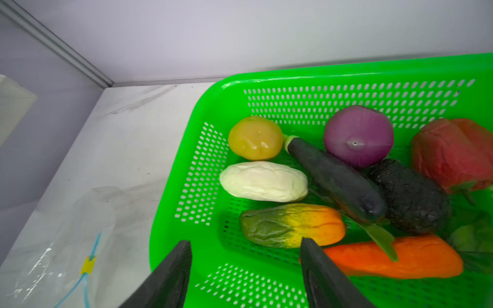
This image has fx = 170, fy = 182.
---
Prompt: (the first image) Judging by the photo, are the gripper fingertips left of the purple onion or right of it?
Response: left

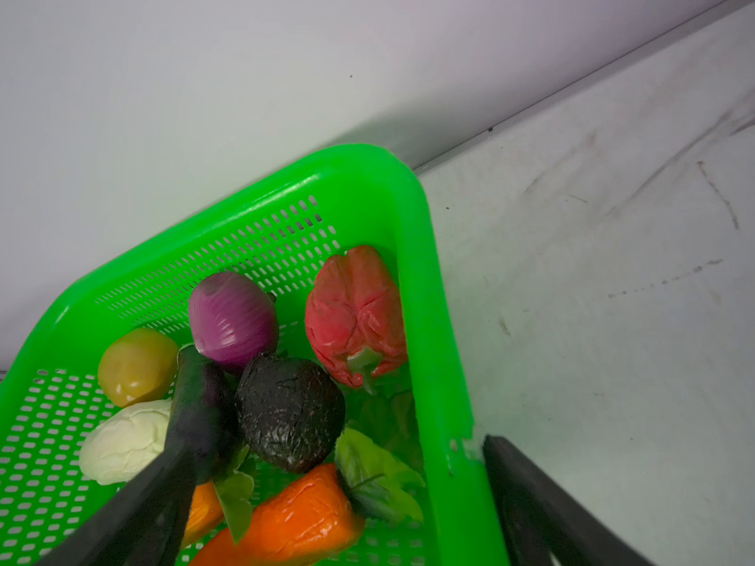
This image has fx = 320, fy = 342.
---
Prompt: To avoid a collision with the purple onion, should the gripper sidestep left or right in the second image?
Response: right

